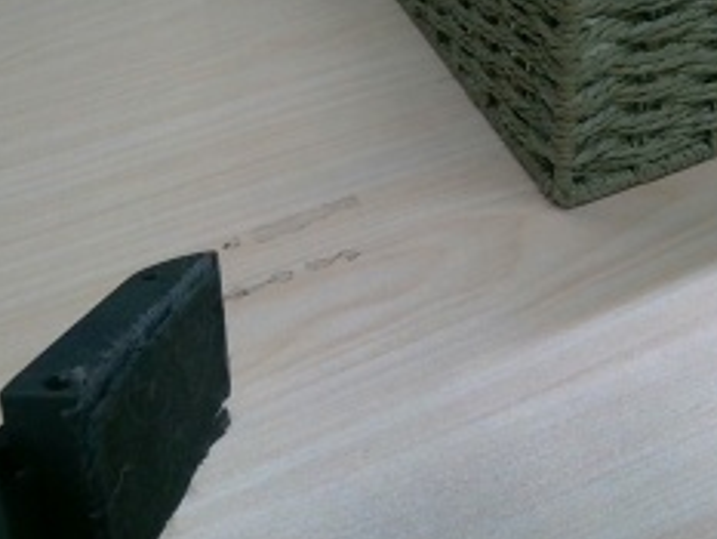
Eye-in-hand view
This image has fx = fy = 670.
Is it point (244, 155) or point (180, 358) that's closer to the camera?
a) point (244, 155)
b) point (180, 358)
b)
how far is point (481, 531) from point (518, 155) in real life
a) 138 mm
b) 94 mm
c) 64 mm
a)
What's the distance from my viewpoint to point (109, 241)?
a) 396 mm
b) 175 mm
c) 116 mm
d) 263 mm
d)
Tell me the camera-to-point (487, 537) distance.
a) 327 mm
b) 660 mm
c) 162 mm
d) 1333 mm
c)
